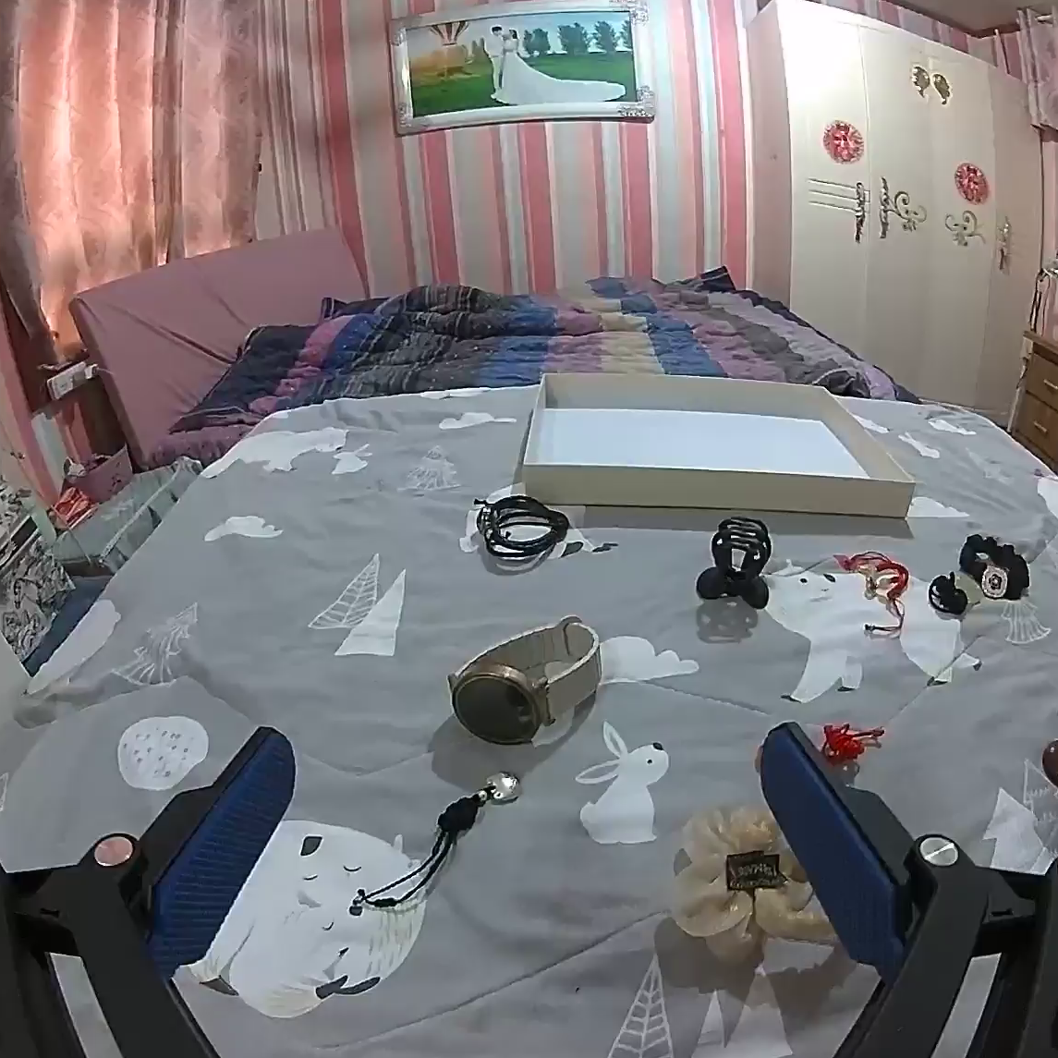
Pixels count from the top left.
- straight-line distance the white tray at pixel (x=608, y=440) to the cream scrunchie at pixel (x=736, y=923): 45 cm
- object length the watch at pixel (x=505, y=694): 8 cm
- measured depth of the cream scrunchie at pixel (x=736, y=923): 17 cm
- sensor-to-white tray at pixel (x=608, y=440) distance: 54 cm
